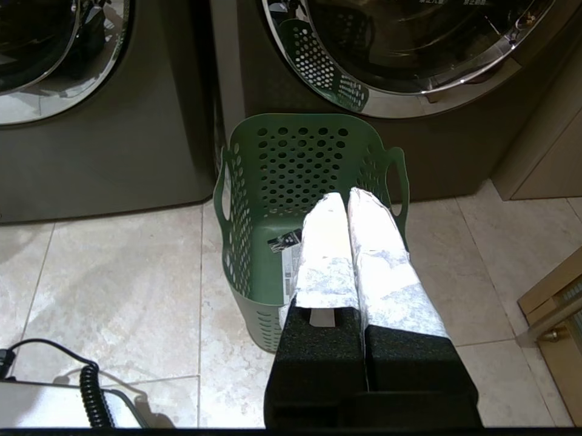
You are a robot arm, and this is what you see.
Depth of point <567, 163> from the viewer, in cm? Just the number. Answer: 89.6
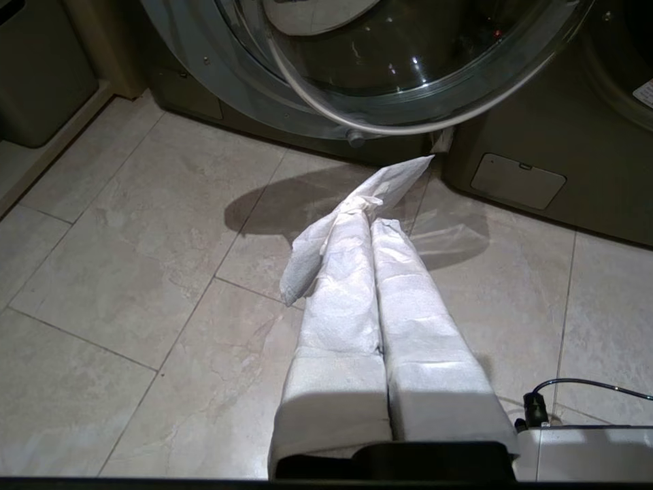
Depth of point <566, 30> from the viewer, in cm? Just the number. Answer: 47.0
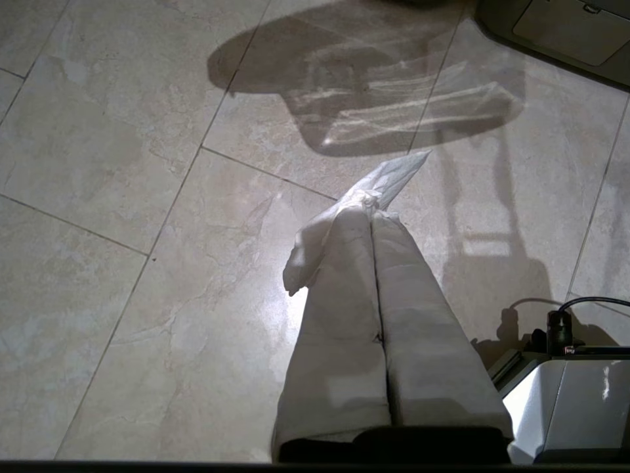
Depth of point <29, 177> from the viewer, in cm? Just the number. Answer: 78.8
